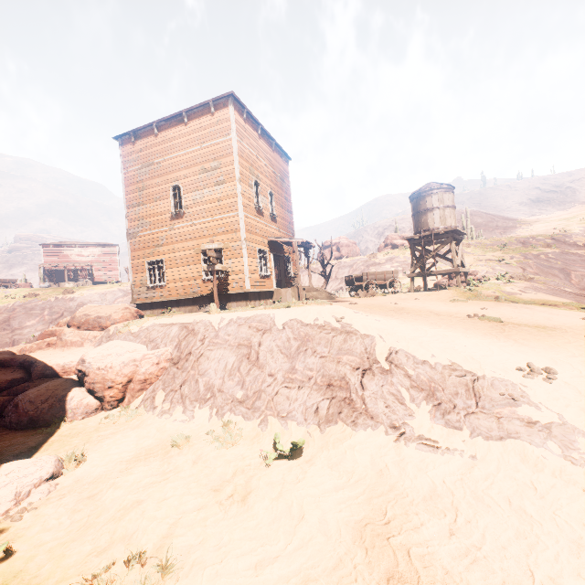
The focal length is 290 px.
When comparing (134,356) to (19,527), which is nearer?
(19,527)

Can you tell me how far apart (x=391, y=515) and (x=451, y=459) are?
149 cm

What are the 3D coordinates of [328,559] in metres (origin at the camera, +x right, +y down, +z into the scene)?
(0.38, 2.80, 3.06)

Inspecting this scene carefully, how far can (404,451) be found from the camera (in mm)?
4750

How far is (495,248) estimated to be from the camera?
32719 mm

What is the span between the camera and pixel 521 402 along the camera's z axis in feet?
16.0

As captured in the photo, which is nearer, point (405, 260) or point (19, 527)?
point (19, 527)

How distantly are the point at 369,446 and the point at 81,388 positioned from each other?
851cm

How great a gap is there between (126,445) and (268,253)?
42.6ft

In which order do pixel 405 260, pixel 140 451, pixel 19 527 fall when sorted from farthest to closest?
pixel 405 260, pixel 140 451, pixel 19 527

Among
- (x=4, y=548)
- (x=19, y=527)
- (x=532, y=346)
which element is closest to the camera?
(x=4, y=548)

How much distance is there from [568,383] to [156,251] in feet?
59.0

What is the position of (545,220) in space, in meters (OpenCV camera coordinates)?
(46.77, -13.28, 54.12)

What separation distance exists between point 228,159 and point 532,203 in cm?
8332

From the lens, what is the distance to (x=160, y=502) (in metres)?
4.22

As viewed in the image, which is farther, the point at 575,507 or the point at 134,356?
the point at 134,356

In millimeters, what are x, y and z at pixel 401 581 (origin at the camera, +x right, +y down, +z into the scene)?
(1031, 2732, 2762)

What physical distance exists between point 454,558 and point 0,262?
97.3 metres

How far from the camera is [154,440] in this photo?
6.28 meters

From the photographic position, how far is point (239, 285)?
15.2 meters

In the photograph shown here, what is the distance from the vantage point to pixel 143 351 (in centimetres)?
903

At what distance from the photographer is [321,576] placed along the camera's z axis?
2.89 metres

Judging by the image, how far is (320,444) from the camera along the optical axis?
5320mm
